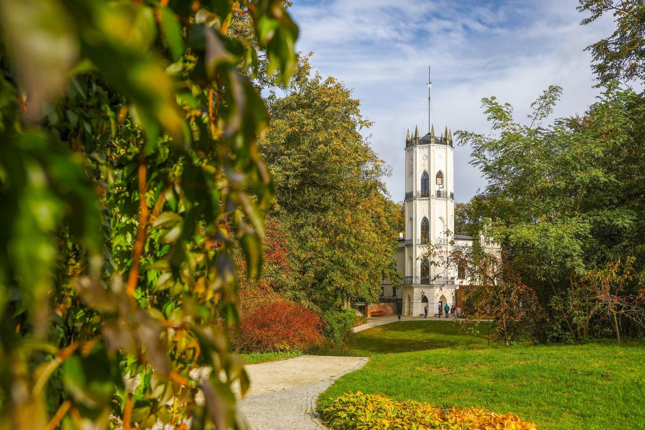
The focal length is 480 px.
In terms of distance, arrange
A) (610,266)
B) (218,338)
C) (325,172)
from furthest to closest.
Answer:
(325,172) → (610,266) → (218,338)

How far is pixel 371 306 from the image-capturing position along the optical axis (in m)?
42.7

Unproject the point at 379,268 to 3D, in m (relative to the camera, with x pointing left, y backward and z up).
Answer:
(-2.70, -22.86, -2.55)

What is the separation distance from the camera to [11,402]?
1.47ft

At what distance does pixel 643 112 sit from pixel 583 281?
545 centimetres

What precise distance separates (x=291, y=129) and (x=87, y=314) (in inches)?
646

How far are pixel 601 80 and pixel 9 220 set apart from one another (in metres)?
19.4

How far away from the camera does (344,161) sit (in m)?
17.7

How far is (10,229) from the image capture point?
42 centimetres

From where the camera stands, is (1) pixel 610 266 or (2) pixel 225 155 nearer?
(2) pixel 225 155

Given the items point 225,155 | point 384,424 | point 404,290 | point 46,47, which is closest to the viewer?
point 46,47

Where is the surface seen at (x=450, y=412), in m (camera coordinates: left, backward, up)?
(-1.82, -6.89, -2.81)

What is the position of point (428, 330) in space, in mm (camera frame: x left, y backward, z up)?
(-6075, -27719, -6609)

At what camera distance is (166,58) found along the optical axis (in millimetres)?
1095

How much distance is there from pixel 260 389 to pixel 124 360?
9.29m

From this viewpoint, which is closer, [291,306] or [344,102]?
[291,306]

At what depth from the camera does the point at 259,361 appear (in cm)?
1329

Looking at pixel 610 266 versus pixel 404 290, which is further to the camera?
pixel 404 290

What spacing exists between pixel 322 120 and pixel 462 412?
13.2m

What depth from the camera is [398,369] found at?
1143cm

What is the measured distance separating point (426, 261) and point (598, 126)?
30098 millimetres

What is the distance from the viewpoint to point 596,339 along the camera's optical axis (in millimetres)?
13914

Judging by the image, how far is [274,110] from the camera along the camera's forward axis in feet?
61.8
